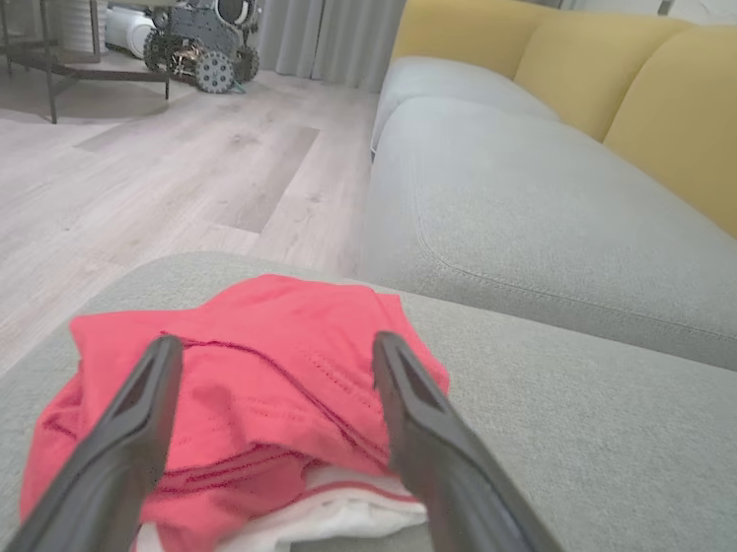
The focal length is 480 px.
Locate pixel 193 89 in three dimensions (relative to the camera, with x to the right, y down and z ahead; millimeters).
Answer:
(-928, -1008, 2520)

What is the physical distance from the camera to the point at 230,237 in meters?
1.195

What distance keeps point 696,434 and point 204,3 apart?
3243 millimetres

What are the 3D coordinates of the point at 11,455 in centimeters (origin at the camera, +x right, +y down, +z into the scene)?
(-16.8, 8.5, 19.6)

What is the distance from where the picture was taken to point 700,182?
1.084 m

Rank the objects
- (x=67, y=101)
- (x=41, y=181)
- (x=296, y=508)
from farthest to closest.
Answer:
(x=67, y=101), (x=41, y=181), (x=296, y=508)

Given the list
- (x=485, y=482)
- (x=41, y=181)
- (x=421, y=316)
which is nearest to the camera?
(x=485, y=482)

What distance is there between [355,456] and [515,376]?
0.174 meters

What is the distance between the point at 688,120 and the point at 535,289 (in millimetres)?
871

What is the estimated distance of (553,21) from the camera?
7.597ft

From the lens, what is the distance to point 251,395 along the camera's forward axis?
172mm

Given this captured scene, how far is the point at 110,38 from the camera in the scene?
2898 millimetres

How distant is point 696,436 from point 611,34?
1.712m

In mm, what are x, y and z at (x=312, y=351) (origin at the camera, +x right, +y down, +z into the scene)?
(-23, 32, 201)

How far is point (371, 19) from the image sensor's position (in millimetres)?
3337

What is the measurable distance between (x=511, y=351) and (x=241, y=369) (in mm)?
236

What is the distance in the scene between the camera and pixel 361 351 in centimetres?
21.5

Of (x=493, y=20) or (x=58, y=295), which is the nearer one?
(x=58, y=295)

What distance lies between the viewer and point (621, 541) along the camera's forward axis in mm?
236

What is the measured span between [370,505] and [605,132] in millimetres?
1614

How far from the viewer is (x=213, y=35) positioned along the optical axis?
8.448ft

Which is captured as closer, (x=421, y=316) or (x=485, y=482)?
(x=485, y=482)

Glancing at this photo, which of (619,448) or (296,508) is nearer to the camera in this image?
(296,508)
